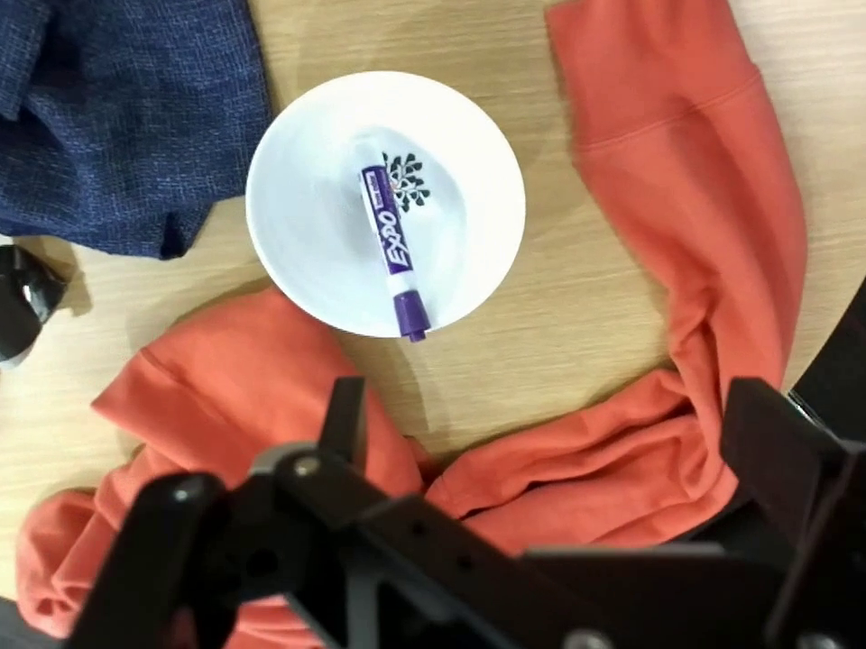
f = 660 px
Q1. is the round white bowl thinner than 10 centimeters across
(Y/N)
A1. N.

Q2. Estimate the distance from the camera to the round white bowl. Give it in centimeters. Leave out the unit.
A2. 40

Q3. The slim purple plastic marker @ column 394, row 247 is how far from the round white bowl @ column 314, row 207 (centimeters)? Leave out the unit.
A3. 6

